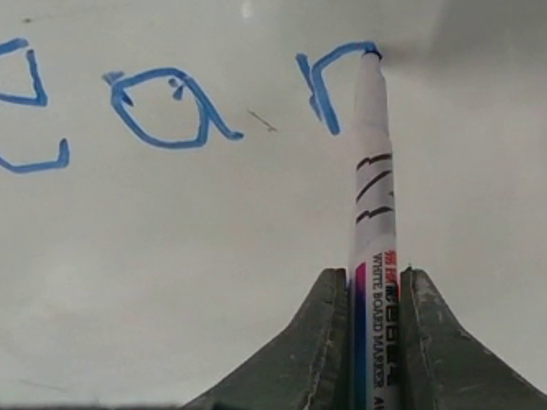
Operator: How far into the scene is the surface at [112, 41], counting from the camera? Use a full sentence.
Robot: In this image, the depth of the surface at [112, 41] is roughly 188 millimeters.
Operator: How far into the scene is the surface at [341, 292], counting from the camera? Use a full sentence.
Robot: In this image, the depth of the surface at [341, 292] is roughly 123 millimeters.
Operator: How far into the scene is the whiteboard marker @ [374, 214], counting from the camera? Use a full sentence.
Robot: In this image, the depth of the whiteboard marker @ [374, 214] is roughly 152 millimeters.
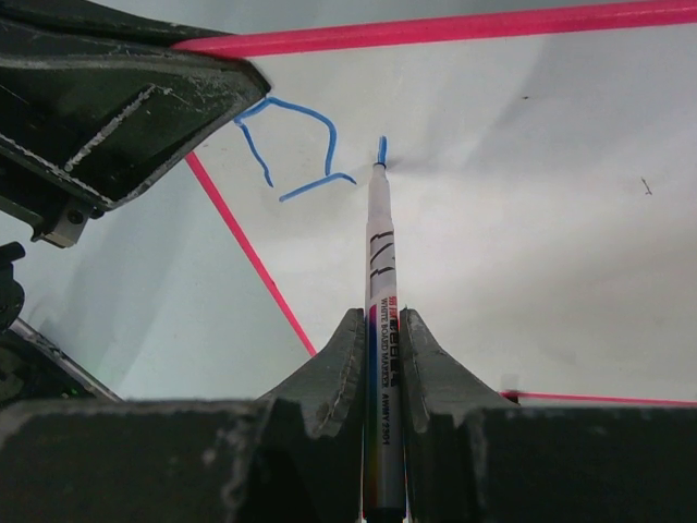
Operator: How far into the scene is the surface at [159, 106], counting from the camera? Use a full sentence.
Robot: In this image, the depth of the surface at [159, 106] is roughly 169 millimeters.
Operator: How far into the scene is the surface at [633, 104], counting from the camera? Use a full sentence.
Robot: In this image, the depth of the surface at [633, 104] is roughly 149 millimeters.
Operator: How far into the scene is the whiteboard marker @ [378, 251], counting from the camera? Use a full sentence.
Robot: In this image, the depth of the whiteboard marker @ [378, 251] is roughly 162 millimeters.
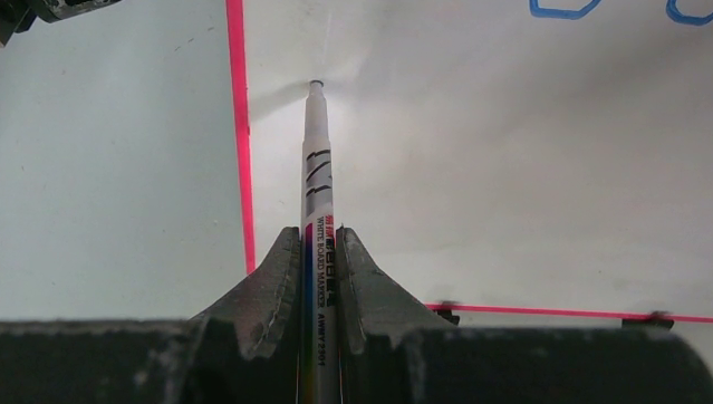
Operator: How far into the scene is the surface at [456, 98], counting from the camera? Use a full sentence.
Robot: In this image, the depth of the surface at [456, 98] is roughly 193 millimeters.
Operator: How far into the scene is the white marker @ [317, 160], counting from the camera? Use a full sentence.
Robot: In this image, the depth of the white marker @ [317, 160] is roughly 153 millimeters.
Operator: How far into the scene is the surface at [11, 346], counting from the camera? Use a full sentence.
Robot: In this image, the depth of the surface at [11, 346] is roughly 32 millimeters.
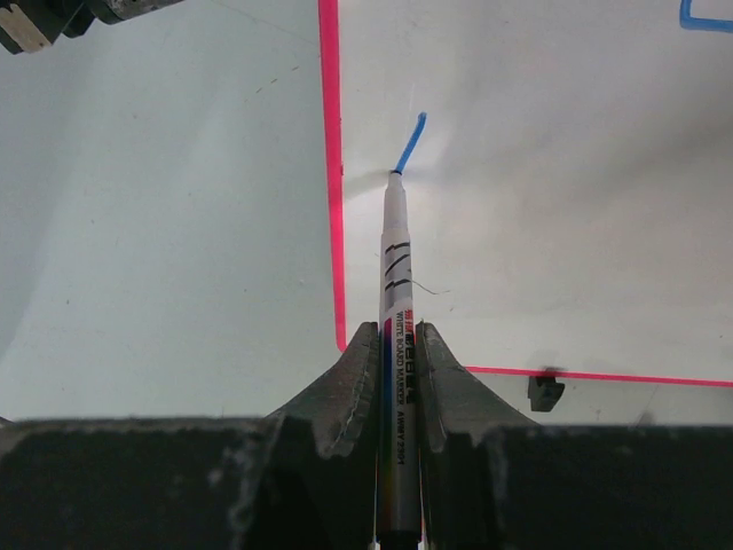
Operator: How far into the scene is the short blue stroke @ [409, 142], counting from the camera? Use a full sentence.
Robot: In this image, the depth of the short blue stroke @ [409, 142] is roughly 175 millimeters.
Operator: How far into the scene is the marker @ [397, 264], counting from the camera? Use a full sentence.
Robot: In this image, the depth of the marker @ [397, 264] is roughly 152 millimeters.
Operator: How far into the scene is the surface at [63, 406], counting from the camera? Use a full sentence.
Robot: In this image, the depth of the surface at [63, 406] is roughly 338 millimeters.
